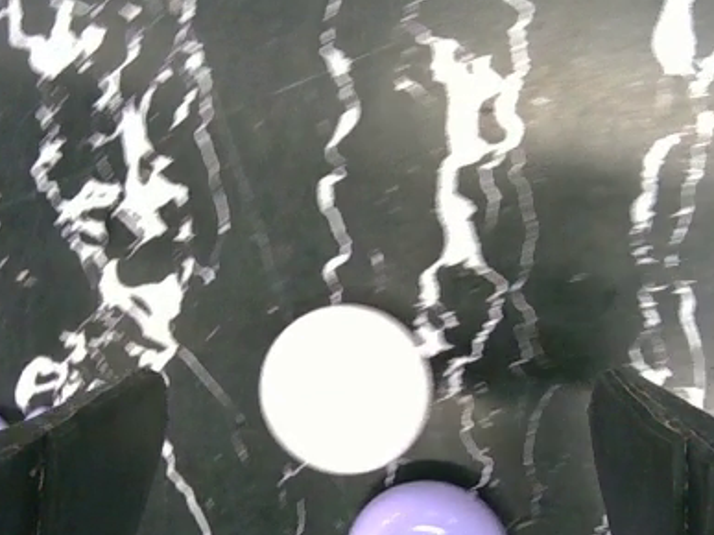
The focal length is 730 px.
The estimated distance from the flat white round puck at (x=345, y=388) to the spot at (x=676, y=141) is 113 mm.
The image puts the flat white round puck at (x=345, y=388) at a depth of 206 mm.
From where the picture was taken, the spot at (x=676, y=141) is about 191 mm away.
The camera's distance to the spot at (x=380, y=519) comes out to 209 mm.
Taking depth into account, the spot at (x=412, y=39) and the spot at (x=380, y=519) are 137 mm apart.
